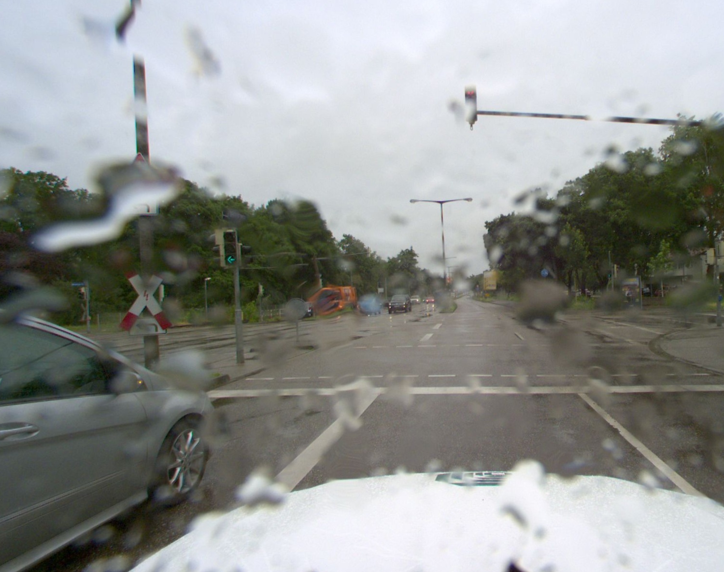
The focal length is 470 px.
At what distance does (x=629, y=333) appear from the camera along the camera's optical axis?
1522 cm

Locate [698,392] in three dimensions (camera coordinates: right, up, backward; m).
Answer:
(5.10, -1.60, -6.21)

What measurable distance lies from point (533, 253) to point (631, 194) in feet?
34.9

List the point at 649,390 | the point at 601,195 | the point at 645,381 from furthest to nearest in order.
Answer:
the point at 601,195 > the point at 645,381 > the point at 649,390

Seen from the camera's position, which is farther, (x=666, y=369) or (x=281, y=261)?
(x=281, y=261)

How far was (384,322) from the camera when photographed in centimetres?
2709

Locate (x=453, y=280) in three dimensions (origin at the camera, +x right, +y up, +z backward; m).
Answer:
(8.33, 0.45, -41.19)

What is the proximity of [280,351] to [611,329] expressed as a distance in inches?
474

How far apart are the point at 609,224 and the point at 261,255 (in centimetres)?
4758

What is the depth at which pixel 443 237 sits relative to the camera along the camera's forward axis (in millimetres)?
41539

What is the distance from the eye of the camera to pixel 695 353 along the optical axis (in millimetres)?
9982

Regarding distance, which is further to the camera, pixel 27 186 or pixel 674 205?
pixel 27 186

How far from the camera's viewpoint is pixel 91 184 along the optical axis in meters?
9.44

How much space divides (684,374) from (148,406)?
8.45m

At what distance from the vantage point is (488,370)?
9205 millimetres

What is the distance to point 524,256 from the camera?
46406 mm

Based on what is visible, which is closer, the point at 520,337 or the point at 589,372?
the point at 589,372

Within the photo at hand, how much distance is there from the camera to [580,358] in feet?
33.4

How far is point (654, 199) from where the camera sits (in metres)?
37.3

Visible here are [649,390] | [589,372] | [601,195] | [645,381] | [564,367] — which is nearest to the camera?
[649,390]

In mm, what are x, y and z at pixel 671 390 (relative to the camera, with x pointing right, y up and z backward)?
(4788, -1616, -6425)

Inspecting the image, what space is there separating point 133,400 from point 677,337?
48.8ft

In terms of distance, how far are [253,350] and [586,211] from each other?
3622 cm
